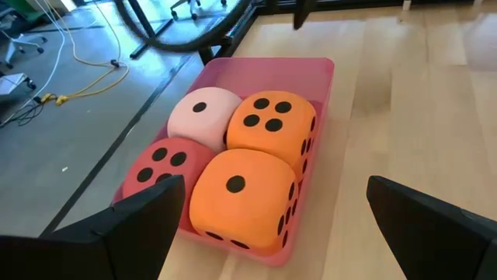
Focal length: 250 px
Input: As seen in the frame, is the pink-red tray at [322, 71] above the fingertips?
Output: yes
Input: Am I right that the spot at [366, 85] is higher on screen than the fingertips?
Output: yes
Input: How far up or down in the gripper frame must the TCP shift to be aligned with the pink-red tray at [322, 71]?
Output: 3.0 cm up
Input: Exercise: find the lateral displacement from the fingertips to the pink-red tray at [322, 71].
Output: 8.5 cm right
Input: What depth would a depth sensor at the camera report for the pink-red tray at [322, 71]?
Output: approximately 33.4 cm
